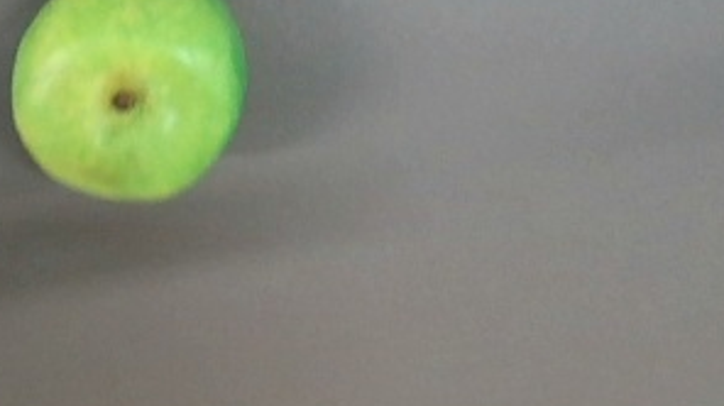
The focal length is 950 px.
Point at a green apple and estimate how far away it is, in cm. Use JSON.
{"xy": [130, 64], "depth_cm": 29.5}
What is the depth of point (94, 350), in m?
0.390
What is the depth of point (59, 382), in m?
0.393
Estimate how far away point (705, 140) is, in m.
0.375
